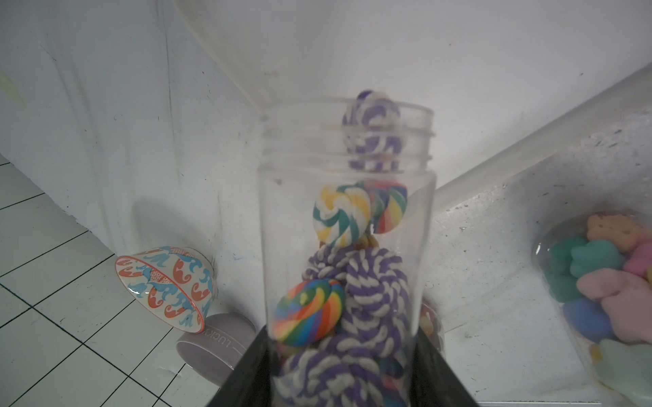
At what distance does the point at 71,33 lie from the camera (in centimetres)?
18.5

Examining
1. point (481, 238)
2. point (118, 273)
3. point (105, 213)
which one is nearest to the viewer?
point (481, 238)

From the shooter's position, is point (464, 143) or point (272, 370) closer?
point (272, 370)

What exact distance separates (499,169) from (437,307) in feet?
0.447

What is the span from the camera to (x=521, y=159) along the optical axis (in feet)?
0.424

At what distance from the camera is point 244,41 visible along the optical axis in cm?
14.5

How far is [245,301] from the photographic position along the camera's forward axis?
323 millimetres

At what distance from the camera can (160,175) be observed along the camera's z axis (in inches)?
9.46

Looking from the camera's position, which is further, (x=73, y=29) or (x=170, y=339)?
(x=170, y=339)

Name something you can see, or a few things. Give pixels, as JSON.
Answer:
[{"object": "open jar", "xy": [345, 168]}, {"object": "candies", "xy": [373, 292]}]

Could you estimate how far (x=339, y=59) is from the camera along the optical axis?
0.439 ft

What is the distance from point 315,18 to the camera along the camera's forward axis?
127 mm

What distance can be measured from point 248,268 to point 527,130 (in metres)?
0.285

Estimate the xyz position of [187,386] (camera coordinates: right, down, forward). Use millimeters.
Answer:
(-279, 315, 423)

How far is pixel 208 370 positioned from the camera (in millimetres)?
343

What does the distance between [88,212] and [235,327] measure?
0.265 meters

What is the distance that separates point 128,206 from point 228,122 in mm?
215

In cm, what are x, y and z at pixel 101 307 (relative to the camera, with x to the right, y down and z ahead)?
(-39.7, 16.2, 38.4)
